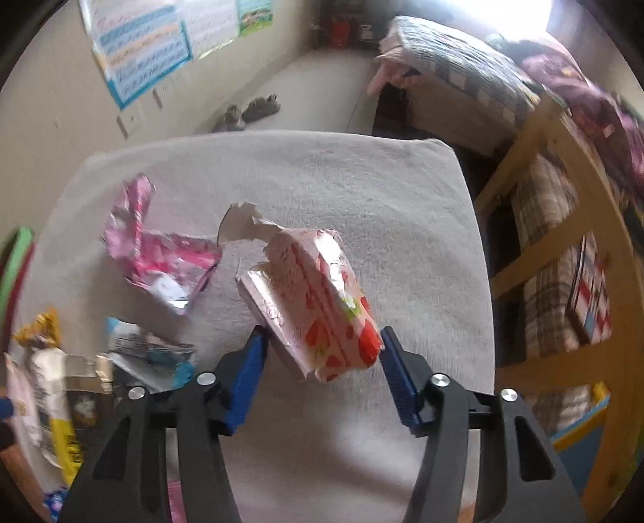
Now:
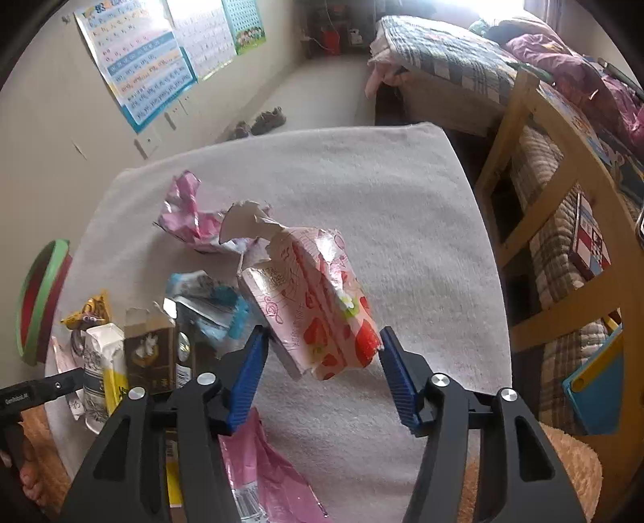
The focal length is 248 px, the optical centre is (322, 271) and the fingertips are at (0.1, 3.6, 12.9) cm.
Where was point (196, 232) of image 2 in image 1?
[135, 265]
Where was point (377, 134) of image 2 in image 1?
[378, 146]
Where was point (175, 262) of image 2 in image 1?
[121, 287]
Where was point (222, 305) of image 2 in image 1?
[161, 367]
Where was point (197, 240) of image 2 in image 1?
[135, 277]
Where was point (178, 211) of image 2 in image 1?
[124, 229]
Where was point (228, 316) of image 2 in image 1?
[167, 380]
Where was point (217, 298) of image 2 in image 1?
[154, 360]
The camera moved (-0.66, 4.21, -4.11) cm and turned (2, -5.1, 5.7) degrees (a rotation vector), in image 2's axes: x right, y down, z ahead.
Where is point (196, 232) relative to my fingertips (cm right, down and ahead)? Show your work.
In image 1: (135, 265)
Lens distortion: too large to triangulate
Estimated depth ≈ 17.1 cm
Right of the camera ≈ -9.7 cm
Down from the camera ≈ -3.0 cm
From the fingertips = (right, down, depth) - fingertips = (-9.7, -3.0, 17.1) - (0.1, 3.6, 12.9) = (-9.8, -6.6, 4.2) cm
Between the fingers? no
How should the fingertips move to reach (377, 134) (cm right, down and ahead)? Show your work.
In image 1: (378, 146)
Lens distortion: too large to triangulate
Estimated depth ≈ 24.9 cm
Right of the camera ≈ 6.3 cm
Down from the camera ≈ -15.9 cm
From the fingertips = (right, down, depth) - fingertips = (6.3, -15.9, 24.9) - (0.1, 3.6, 12.9) = (6.2, -19.5, 12.0) cm
Between the fingers? no
